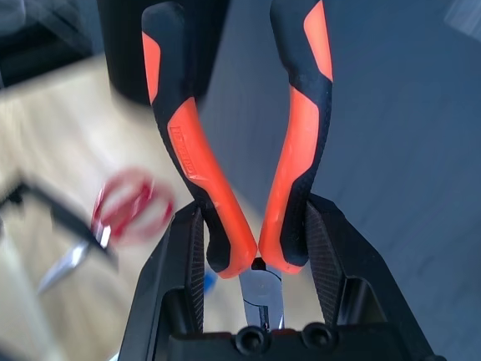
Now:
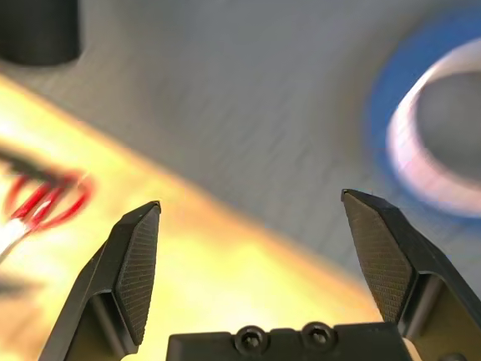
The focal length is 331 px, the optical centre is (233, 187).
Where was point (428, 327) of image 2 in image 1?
on the gripper
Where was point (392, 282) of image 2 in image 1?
on the gripper
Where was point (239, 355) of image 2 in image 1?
on the gripper
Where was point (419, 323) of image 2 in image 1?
on the gripper
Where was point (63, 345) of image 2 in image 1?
on the gripper
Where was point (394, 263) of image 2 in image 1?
on the gripper
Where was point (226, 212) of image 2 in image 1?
[308, 279]
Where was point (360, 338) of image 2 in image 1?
on the gripper
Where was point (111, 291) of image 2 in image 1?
on the gripper
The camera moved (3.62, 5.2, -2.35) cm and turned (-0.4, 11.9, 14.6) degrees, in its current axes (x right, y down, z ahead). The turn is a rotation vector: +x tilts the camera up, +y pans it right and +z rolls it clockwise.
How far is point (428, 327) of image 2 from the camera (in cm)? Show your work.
Same point in image 1: it moves with the camera, so can't triangulate
Estimated depth ≈ 8.3 cm
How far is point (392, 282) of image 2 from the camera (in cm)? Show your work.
Same point in image 1: it moves with the camera, so can't triangulate
Estimated depth ≈ 9.1 cm
